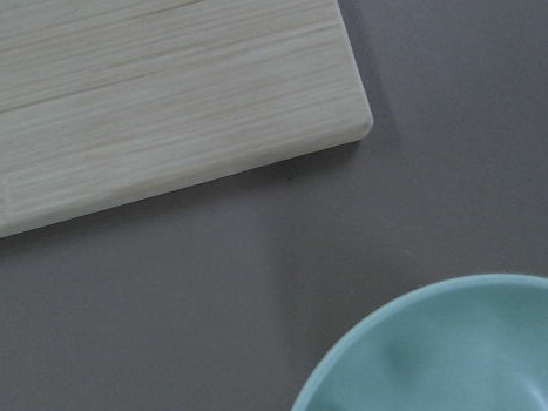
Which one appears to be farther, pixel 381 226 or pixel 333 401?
pixel 381 226

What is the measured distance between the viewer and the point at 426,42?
0.227m

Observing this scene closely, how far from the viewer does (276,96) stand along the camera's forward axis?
0.203 metres

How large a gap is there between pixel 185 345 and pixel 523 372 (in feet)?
0.408

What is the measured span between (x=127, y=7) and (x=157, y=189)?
6.9 centimetres

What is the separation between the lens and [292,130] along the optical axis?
202 mm

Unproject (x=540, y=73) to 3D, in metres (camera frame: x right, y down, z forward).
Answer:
(0.108, -0.053, 0.229)

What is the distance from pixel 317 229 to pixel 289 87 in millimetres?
55

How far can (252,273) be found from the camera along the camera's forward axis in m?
0.210

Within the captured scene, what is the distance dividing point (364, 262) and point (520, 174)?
0.072m

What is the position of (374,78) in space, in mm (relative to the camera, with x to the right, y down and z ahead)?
(40, -51, 224)

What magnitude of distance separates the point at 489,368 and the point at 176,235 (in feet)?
0.418

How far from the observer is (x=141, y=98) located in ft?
0.656

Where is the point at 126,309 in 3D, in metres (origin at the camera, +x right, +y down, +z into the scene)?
(-0.057, 0.040, 0.205)

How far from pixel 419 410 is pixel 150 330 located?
10.6cm

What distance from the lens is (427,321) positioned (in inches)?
7.11

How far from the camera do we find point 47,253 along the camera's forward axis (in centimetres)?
20.6

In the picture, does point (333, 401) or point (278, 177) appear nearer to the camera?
point (333, 401)

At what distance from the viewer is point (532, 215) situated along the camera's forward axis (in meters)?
0.220

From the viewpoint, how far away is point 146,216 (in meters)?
0.210
